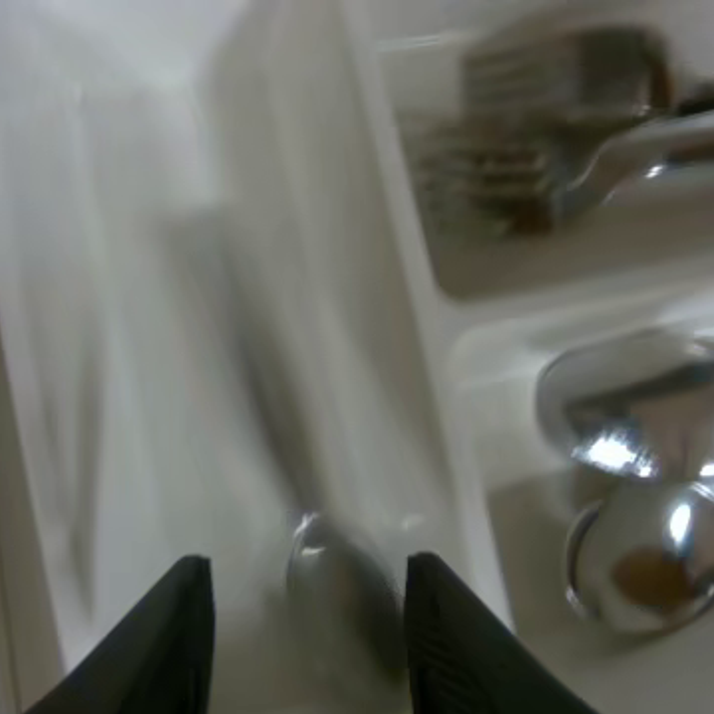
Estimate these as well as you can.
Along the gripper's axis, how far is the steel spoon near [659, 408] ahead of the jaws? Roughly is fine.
89 millimeters.
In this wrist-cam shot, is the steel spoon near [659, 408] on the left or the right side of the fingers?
Right.
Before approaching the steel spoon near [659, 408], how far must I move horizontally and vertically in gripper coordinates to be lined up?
Right 100 millimeters / down 22 millimeters.
